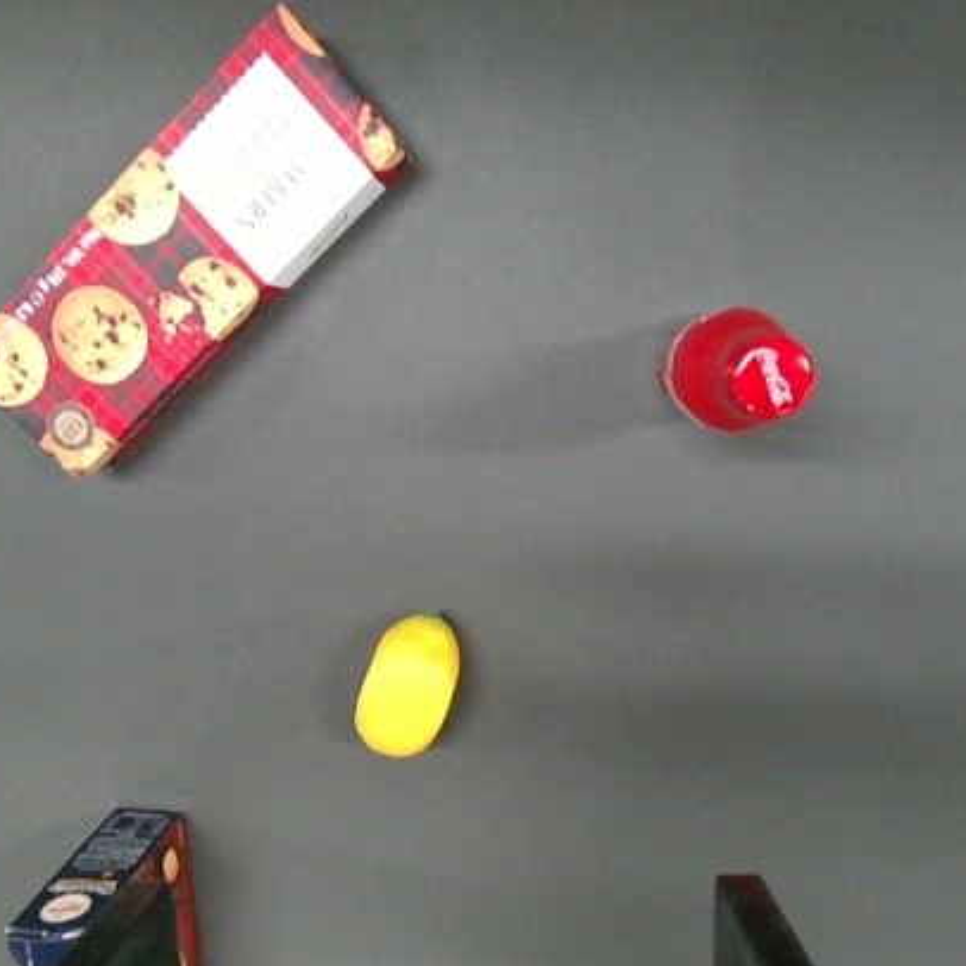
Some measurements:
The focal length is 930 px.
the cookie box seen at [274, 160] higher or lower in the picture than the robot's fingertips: higher
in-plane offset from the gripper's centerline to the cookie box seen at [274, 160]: left by 3.8 inches, up by 8.0 inches
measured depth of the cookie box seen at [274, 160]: 17.1 inches
